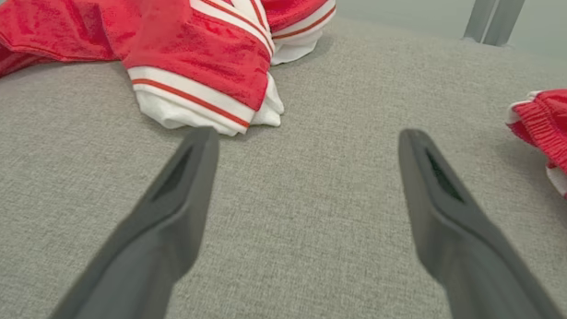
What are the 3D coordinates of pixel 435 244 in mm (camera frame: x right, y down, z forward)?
(28, 15, 83)

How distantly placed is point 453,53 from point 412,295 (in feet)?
0.91

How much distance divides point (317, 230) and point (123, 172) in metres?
0.12

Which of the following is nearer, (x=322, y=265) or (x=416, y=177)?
(x=416, y=177)

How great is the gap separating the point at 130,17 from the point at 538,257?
319 millimetres

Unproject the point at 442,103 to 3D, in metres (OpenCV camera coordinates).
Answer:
(0.123, -0.043, 0.339)

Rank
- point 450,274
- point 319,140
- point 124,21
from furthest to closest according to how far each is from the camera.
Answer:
point 124,21 > point 319,140 > point 450,274

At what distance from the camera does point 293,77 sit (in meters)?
0.35

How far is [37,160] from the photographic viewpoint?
10.79 inches

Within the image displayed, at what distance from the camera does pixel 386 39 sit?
434mm

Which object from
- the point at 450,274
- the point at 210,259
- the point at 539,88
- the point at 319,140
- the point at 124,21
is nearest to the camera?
the point at 450,274

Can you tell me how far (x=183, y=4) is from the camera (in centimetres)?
28.4

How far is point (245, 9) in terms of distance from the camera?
1.048 ft

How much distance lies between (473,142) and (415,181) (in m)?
0.24

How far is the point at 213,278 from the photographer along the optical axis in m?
0.22

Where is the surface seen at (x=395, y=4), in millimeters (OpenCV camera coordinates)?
(194, -271, 755)

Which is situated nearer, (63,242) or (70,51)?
(63,242)

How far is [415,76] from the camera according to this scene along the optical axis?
0.37 meters

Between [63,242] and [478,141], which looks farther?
[478,141]

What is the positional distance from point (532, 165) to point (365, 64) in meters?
0.15

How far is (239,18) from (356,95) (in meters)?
0.10

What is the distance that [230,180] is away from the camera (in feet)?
0.88

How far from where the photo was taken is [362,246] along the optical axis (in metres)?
0.24
